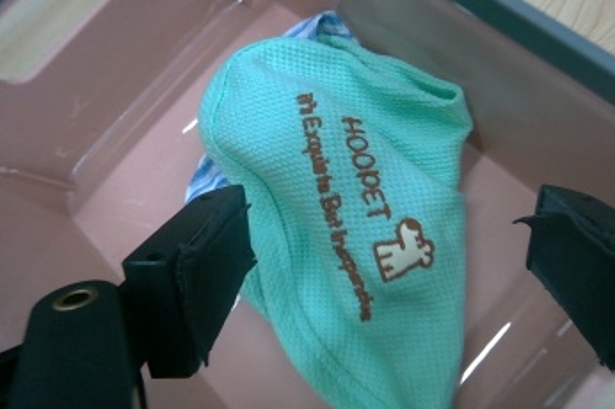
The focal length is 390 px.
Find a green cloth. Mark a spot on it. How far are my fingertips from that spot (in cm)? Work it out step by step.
Where the fingertips would meet: pixel (397, 220), depth ≈ 11.2 cm
Green cloth: pixel (335, 128), depth ≈ 15.4 cm
Ahead = object depth - fingertip depth = 15.4 - 11.2 = 4.2 cm
Right of the fingertips ≈ -2.1 cm
Down from the fingertips ≈ -3.6 cm
Straight-line distance = sqrt(ahead^2 + right^2 + down^2) = sqrt(4.2^2 + (-2.1)^2 + (-3.6)^2) = 5.9 cm
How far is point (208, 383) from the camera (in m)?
0.186
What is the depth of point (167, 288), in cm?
6.9
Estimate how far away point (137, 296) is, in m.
0.070
